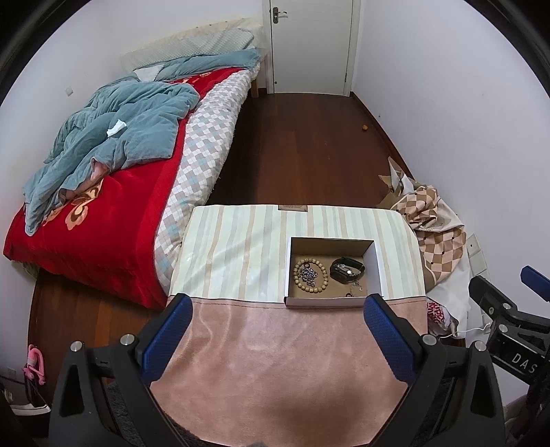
Input: Where along the depth axis is the spot at pixel column 380, row 167, counting from the camera in m? No need to be exact.
Output: 1.29 meters.
Input: What's the distance to the spot at pixel column 335, row 60 from the camera position in m? No need to be exact.
Output: 1.58 meters.
Input: Which of the spot at pixel column 291, row 165 or the spot at pixel column 243, row 316 is the shorter distance from the camera?
Output: The spot at pixel column 243, row 316.
Input: Say the depth of the spot at pixel column 242, row 77. Report lengths in m. No need to be exact.
Output: 1.13 meters.
Input: Range to the spot at pixel column 205, row 273 in m? No need to be exact.
Output: 0.44 meters.
Input: Compute the depth of the spot at pixel column 310, row 398 in camera coordinates. Report lengths in m. No need to be exact.
Output: 0.30 meters.
